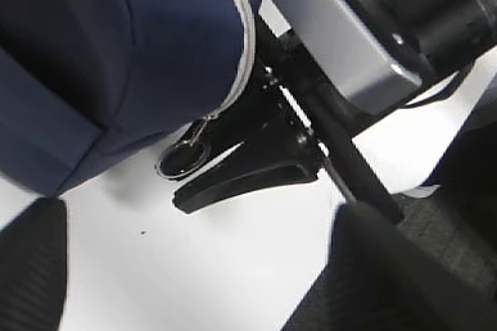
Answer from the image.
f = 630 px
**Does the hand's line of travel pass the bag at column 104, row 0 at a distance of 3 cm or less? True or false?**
false

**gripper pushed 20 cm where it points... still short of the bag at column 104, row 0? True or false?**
false

